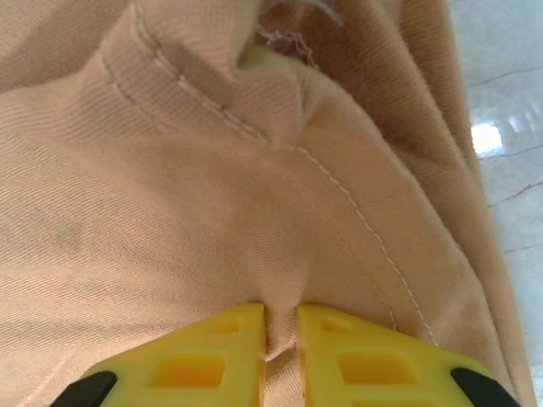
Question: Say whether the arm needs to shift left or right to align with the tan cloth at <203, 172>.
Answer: left

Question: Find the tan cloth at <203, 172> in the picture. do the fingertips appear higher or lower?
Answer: lower

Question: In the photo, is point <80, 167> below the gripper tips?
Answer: no

